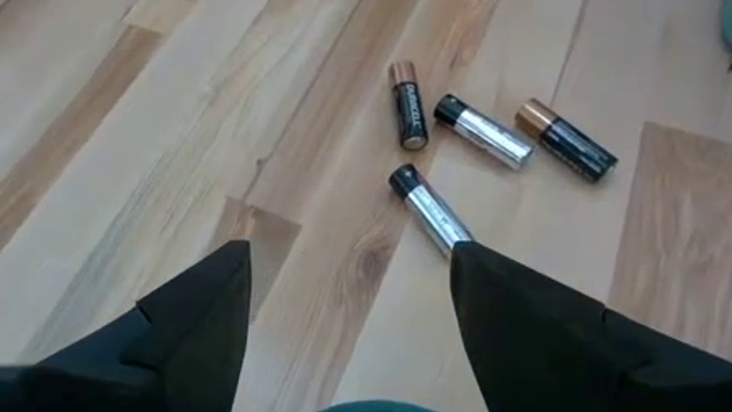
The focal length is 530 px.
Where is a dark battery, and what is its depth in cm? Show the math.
Pixel: (567, 143)
Opposite edges: (520, 108), (606, 172)
Apparent span = √((606 − 520)² + (172 − 108)²) = 107 px
True span ≈ 5.0 cm
Depth = focal length × true span / apparent span = 530 × 5.0 / 107 = 24.8 cm
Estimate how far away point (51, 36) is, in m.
0.34
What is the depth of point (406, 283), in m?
0.23
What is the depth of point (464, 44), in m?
0.30
